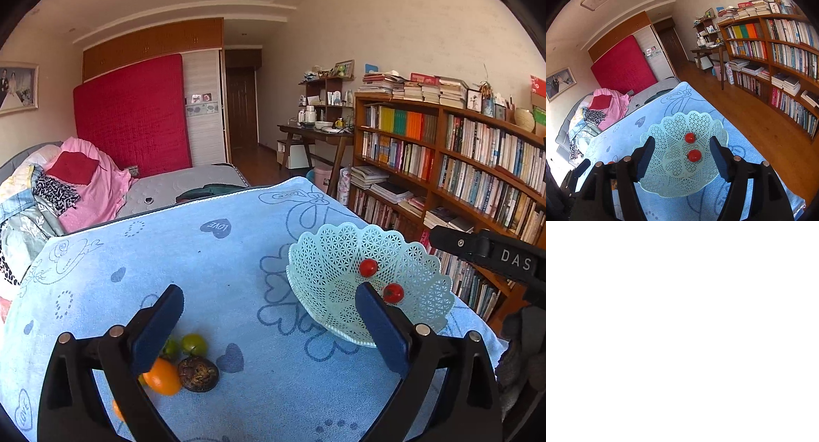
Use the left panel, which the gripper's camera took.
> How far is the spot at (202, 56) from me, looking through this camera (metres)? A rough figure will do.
2.43 m
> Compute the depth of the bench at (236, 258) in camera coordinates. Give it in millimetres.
342 mm
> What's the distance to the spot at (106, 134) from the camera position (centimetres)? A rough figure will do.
220 cm
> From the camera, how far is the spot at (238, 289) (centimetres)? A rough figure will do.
29 cm
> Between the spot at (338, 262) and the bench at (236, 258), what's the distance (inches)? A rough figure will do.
6 in
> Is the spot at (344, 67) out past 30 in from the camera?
yep
